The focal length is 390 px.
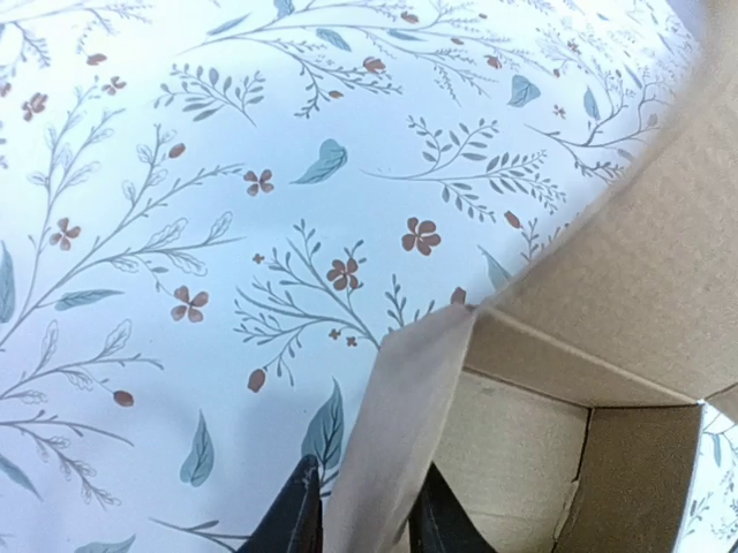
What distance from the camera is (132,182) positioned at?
0.137m

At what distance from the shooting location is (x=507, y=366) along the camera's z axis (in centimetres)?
13.1

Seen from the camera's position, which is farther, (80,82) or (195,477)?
(80,82)

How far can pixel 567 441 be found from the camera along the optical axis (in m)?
0.146

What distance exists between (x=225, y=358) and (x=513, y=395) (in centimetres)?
11.1

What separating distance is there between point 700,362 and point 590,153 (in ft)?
0.491

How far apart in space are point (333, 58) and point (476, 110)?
7.7 cm

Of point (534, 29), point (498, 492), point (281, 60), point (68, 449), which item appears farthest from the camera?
point (534, 29)

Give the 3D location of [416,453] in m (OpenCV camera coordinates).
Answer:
(0.012, 0.041, 0.082)

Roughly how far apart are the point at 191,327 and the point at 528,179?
0.544 feet

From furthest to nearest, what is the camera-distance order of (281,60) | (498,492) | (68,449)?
(281,60) → (498,492) → (68,449)

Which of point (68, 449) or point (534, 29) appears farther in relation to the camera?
point (534, 29)

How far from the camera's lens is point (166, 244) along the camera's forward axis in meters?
0.134

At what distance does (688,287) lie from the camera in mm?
73

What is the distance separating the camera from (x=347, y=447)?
5.00 inches

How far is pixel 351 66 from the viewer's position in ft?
0.579

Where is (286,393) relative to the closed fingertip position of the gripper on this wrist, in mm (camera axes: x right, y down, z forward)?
(-28, -10, 38)

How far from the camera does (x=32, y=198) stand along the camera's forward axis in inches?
4.89

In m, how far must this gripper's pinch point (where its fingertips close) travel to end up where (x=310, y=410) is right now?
0.043

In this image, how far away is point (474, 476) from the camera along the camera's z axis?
0.135 metres

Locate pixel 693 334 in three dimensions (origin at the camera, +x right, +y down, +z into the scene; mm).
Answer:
(94, 18, 85)

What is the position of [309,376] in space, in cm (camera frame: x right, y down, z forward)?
(-2.0, 3.7, 13.4)

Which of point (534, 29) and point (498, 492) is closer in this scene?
point (498, 492)

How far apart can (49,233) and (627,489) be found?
252 mm

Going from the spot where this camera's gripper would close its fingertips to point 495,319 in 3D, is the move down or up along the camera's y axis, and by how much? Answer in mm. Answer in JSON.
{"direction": "up", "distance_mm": 40}

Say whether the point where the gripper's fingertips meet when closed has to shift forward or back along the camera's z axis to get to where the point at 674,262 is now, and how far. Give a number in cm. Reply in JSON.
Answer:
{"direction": "back", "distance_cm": 2.4}

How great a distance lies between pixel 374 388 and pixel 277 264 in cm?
5.7
